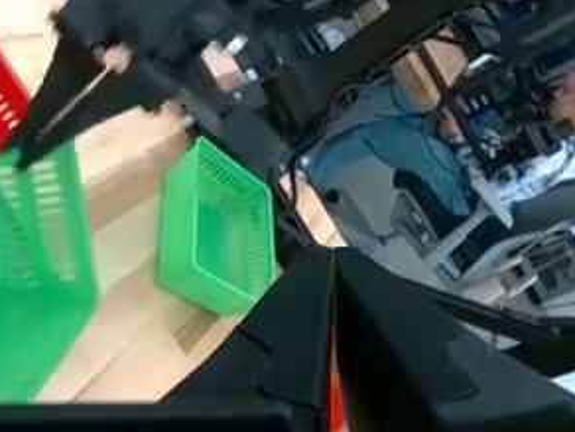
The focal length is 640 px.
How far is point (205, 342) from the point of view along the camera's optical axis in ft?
1.964

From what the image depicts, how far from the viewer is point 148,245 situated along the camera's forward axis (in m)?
0.586

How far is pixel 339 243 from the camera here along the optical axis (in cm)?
90.8

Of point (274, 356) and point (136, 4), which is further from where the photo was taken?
point (136, 4)

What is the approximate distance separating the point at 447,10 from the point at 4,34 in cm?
40.0

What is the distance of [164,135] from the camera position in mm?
678

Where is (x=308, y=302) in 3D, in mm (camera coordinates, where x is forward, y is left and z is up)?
(84, -3, -11)

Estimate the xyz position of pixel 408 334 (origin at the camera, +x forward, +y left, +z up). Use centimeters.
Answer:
(7.5, -1.4, -1.3)

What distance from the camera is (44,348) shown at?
14.27 inches

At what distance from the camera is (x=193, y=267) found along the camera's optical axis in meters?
0.550

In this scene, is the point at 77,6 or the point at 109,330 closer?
the point at 77,6

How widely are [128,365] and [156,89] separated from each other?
28.1 cm

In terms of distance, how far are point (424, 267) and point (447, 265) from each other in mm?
92

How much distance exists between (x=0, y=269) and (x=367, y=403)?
1.225ft

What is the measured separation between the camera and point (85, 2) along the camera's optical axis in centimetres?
27.8

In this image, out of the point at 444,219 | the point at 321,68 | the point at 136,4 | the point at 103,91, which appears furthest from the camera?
the point at 444,219

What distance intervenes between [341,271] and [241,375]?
3.5 centimetres

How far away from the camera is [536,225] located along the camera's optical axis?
2.426 meters

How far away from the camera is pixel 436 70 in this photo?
2.064 metres

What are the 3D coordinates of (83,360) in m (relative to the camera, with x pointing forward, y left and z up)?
(0.476, 0.151, -0.106)

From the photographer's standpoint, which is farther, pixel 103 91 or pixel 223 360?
pixel 103 91

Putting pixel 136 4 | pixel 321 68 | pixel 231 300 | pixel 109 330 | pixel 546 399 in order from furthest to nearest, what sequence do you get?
1. pixel 321 68
2. pixel 231 300
3. pixel 109 330
4. pixel 136 4
5. pixel 546 399

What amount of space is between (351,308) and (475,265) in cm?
253.7
